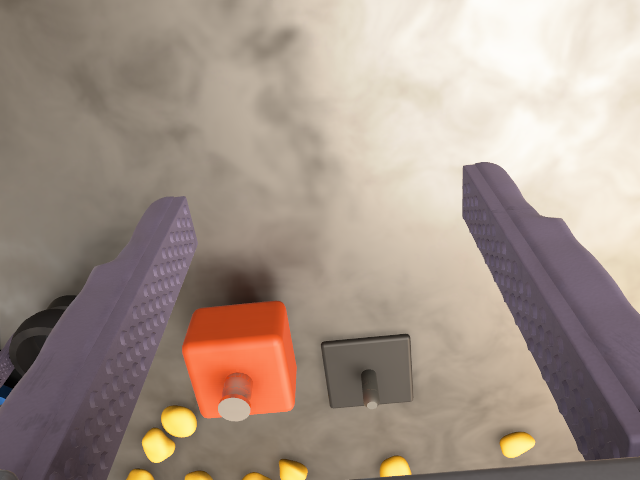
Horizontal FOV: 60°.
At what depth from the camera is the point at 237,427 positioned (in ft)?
2.045

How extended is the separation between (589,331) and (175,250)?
10.2 centimetres

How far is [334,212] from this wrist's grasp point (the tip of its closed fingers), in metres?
0.327

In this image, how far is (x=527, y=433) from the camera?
623mm

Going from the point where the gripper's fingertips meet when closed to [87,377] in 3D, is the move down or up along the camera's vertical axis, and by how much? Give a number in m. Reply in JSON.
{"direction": "down", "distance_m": 0.034}

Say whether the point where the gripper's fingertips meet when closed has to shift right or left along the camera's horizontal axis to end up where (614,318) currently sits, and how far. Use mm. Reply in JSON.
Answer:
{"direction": "right", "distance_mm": 48}

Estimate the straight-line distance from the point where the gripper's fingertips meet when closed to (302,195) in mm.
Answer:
320

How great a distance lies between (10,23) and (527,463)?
67.6 centimetres

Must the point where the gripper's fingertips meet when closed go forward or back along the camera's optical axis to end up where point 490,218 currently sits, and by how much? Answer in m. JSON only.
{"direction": "back", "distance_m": 0.032}

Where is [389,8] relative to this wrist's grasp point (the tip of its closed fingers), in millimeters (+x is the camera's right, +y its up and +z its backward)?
(50, 161, -245)

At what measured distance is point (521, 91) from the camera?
44.3cm

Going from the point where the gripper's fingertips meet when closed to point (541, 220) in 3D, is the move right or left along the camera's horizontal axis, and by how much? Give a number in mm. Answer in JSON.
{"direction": "right", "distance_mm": 48}

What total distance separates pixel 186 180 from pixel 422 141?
202 mm

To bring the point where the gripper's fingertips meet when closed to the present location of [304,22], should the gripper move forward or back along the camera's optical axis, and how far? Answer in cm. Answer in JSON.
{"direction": "forward", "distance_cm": 25.0}

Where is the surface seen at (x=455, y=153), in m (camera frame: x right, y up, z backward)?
(0.113, 0.072, -0.468)

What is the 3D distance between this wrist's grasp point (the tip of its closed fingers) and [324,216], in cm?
32.9

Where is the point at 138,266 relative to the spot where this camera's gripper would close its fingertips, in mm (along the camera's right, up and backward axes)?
(-44, -17, 37)

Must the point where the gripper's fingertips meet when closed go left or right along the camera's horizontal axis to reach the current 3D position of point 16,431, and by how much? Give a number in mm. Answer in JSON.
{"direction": "left", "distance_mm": 49}

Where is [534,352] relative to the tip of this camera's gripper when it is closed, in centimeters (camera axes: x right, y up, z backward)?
(4.1, -3.3, 5.6)

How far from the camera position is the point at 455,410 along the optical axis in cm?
61.1
